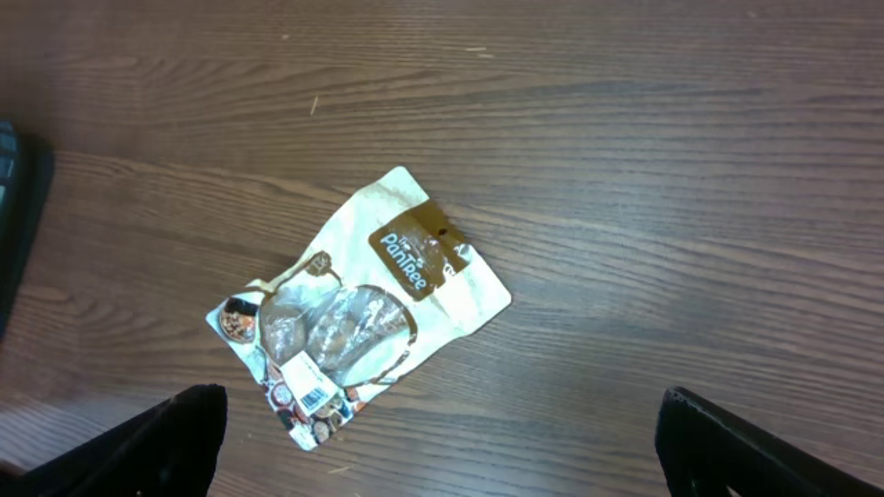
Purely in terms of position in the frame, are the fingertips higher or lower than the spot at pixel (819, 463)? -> Higher
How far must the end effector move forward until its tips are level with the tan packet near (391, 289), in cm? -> 24.9cm
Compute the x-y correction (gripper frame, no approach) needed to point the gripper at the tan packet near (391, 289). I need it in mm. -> Left by 40mm and down by 114mm
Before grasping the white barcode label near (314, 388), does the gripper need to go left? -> Yep
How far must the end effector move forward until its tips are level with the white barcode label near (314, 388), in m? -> 0.226m
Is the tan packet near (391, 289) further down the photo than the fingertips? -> Nope
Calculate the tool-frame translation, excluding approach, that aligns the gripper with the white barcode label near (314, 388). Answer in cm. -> Left by 10.8cm and down by 20.0cm
